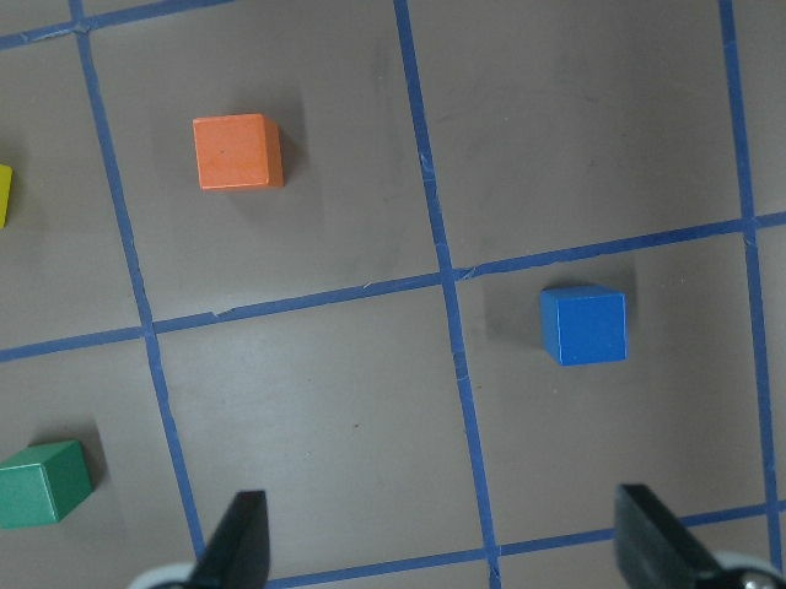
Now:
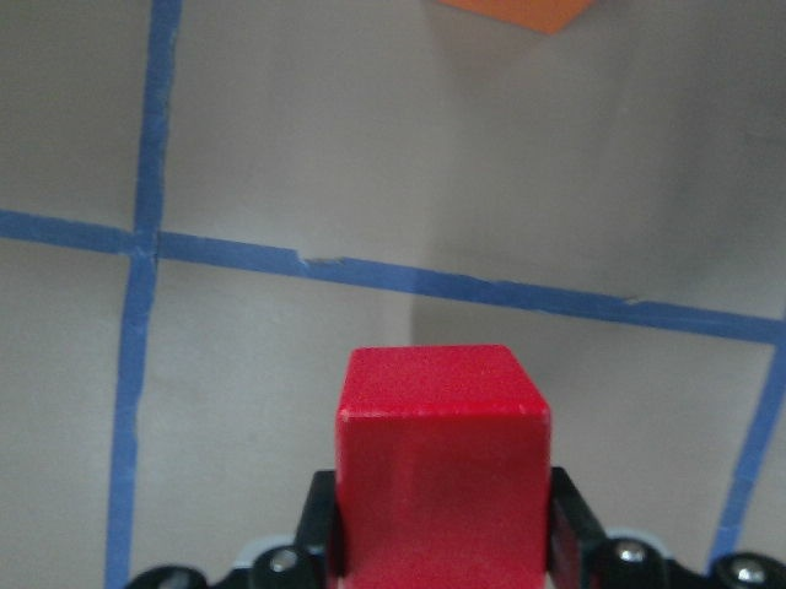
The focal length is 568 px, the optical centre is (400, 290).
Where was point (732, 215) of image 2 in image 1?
[394, 233]
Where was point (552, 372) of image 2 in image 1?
[343, 329]
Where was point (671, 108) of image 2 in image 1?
[346, 199]
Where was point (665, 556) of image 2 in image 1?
on the gripper
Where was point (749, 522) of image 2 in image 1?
[469, 372]
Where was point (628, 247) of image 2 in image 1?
[353, 263]
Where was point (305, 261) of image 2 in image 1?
[217, 315]
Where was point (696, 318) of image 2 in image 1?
[398, 284]
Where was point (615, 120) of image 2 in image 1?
[325, 212]
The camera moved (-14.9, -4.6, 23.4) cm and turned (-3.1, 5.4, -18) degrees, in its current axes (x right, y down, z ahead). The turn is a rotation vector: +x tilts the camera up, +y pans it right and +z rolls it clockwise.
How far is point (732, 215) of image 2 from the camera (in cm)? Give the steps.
In image 1: (394, 233)
Lens distortion: small
Without the rotation = (394, 233) rotated by (3.1, -5.4, 18) degrees = (364, 195)
Parallax in x = 364 - 732 = -368 px
Pixels from centre = 364 - 400 = -36 px
Depth = (focal length * move right - pixels from centre * move ahead) / parallax = (568 * (-14.9) - (-36) * 23.4) / (-368) = (-8463.2 - (-842.4)) / (-368) = -7620.8 / (-368) = 20.7 cm
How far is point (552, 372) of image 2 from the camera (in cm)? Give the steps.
In image 1: (343, 329)
Lens distortion: small
Without the rotation = (343, 329) rotated by (3.1, -5.4, 18) degrees = (285, 271)
Parallax in x = 285 - 552 = -267 px
Pixels from centre = 285 - 400 = -115 px
Depth = (focal length * move right - pixels from centre * move ahead) / parallax = (568 * (-14.9) - (-115) * 23.4) / (-267) = (-8463.2 - (-2691)) / (-267) = -5772.2 / (-267) = 21.6 cm
